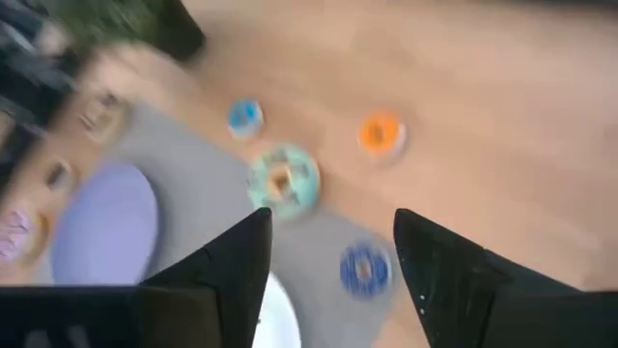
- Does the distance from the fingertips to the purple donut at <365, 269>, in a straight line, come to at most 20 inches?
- Yes
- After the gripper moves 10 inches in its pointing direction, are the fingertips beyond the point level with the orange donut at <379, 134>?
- Yes
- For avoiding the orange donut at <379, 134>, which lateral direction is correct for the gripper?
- Left
